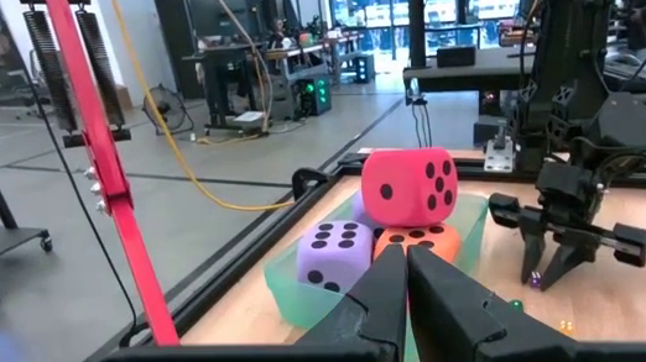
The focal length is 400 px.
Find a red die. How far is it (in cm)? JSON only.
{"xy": [409, 177], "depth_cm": 39.7}
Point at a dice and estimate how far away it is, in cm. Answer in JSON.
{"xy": [436, 237], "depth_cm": 40.7}
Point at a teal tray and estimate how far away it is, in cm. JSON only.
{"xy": [307, 302], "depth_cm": 38.8}
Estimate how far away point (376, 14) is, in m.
5.074
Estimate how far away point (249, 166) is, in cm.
346.6
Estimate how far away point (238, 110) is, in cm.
484.6
